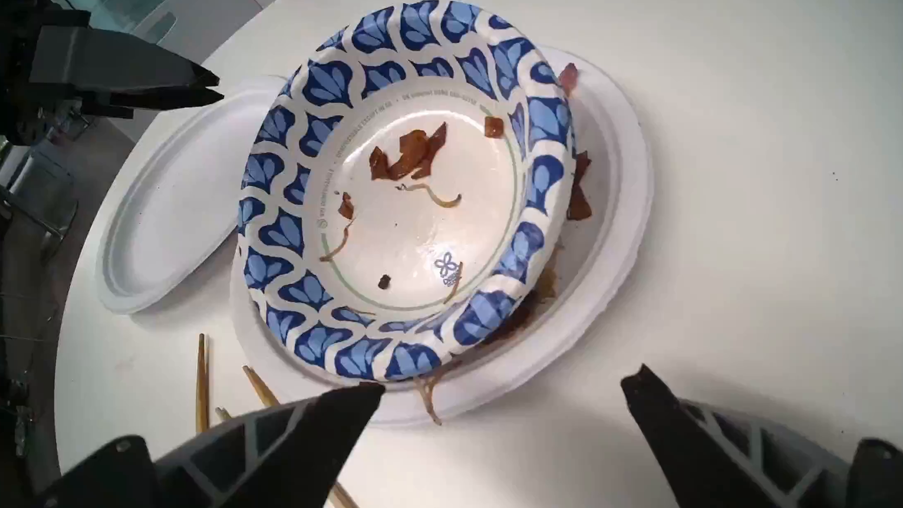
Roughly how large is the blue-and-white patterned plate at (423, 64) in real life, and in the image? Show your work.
Real size ~ 17.1 cm
Opposite edges: (323, 369), (487, 12)
Size in the image = sqrt((487 - 323)**2 + (369 - 12)**2) = 393 px
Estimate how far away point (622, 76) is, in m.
0.25
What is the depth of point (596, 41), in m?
0.27
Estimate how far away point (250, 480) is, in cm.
6.4
